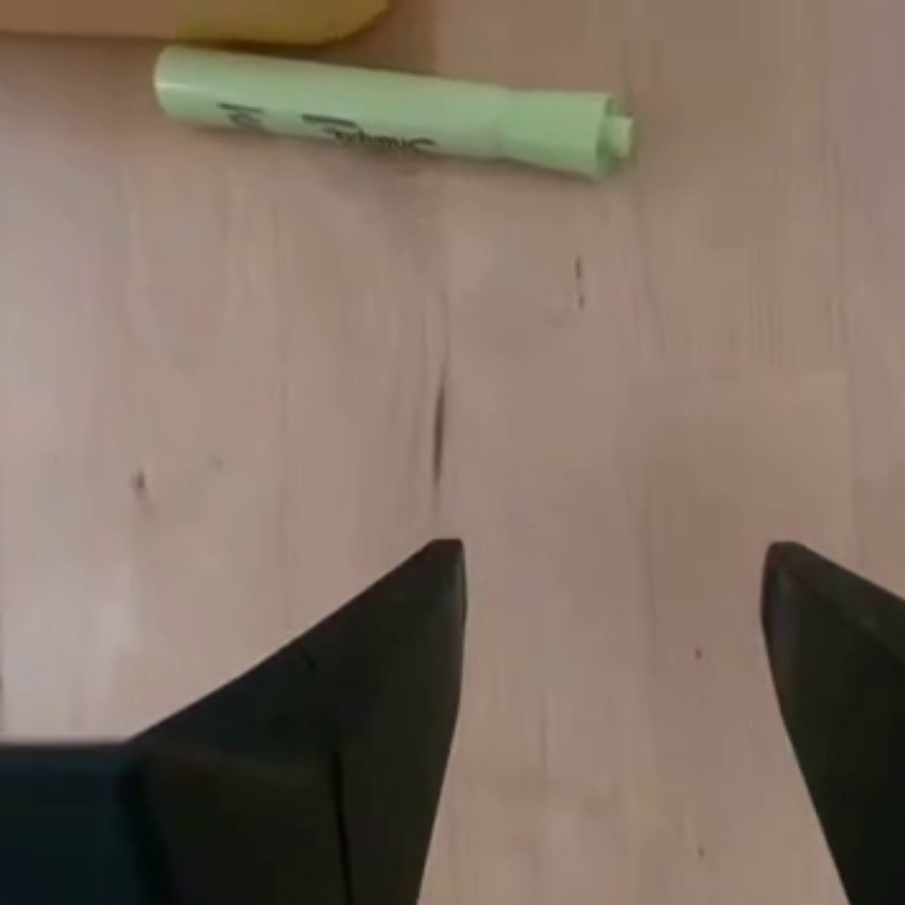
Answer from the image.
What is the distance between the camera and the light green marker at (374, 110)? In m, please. around 0.196 m
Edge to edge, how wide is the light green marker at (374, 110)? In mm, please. around 17 mm
